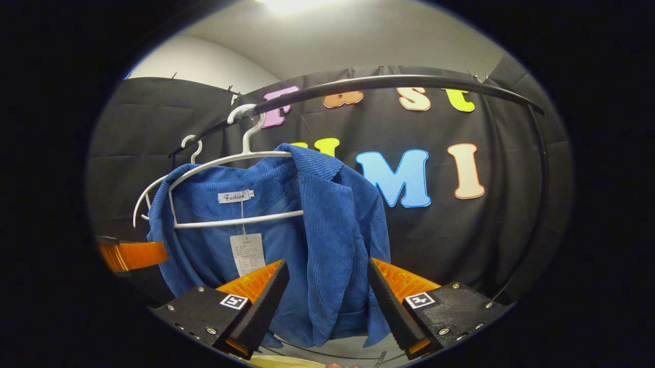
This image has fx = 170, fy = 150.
> What's the range from the camera to the rail at 399,82 in m?
About 0.123 meters.
> Which is farther away in this picture, the spot at 413,179 or the spot at 333,166?
the spot at 413,179
> How far does the jacket at 322,230 lie from the point of view of this shot in m?
Looks like 0.183 meters.
> What is the depth value of the spot at 264,167 in m?
Approximately 0.232 meters.
> Compute the depth of the spot at 459,222 in camera coordinates. (Unit: m)
0.582 meters or so.
> Depth estimate for the spot at 252,196, please. (Unit: m)
Around 0.216 meters.
> How distant is the jacket at 322,230 from the spot at 413,179 in m?
~0.641 meters
> Compare the depth of the spot at 422,264 and the spot at 223,140. Which is farther?
The spot at 223,140, it's more distant.
